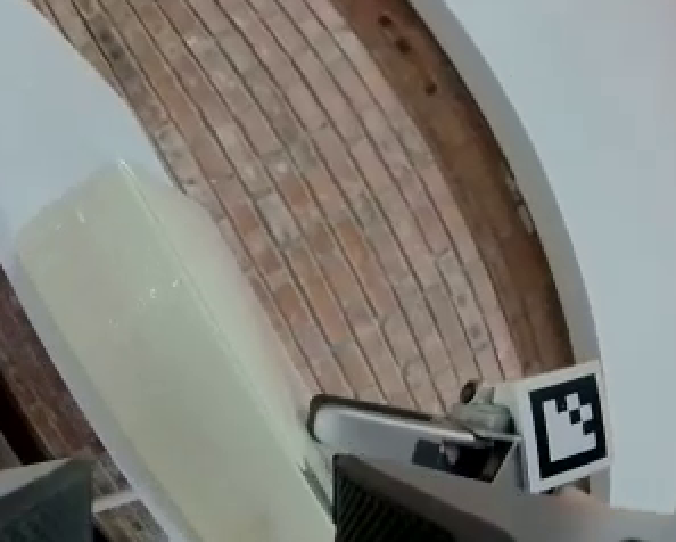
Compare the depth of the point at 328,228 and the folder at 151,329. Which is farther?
The point at 328,228
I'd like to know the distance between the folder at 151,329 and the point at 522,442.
20.4 cm
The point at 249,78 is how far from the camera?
69.3 cm
